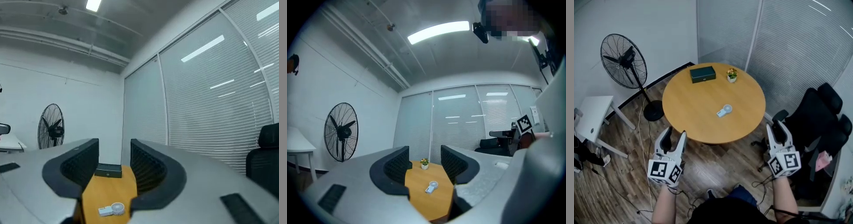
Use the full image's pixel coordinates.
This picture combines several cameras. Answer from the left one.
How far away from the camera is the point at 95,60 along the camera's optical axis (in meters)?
2.189

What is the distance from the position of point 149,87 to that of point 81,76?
1.664 m

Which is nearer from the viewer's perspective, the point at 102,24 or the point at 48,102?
the point at 48,102

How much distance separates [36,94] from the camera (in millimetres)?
1209

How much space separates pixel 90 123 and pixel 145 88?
135.9 cm

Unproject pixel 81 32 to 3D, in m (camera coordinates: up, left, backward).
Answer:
(2.211, 1.544, -1.721)

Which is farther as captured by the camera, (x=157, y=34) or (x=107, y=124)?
(x=107, y=124)

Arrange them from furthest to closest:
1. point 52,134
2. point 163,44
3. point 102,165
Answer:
point 163,44 > point 52,134 > point 102,165

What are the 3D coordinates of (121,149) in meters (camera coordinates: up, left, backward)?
(-0.879, 0.386, -2.180)

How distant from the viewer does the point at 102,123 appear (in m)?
2.051

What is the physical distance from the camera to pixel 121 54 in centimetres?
255.5

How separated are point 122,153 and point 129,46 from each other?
9.122 ft

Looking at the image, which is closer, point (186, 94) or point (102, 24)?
point (186, 94)

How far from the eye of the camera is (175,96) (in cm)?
124.0

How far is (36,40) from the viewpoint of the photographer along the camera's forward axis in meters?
0.874

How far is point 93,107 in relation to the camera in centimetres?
198.7

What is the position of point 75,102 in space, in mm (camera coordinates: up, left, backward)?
(153, 1382, -1747)

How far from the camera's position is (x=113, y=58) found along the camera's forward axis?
2047 mm

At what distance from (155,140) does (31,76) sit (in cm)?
277.3

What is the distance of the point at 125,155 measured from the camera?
1947 millimetres

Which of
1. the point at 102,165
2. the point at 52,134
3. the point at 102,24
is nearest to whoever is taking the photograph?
the point at 102,165

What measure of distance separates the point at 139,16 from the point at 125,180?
3064 millimetres

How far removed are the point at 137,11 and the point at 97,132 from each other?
9.959 ft
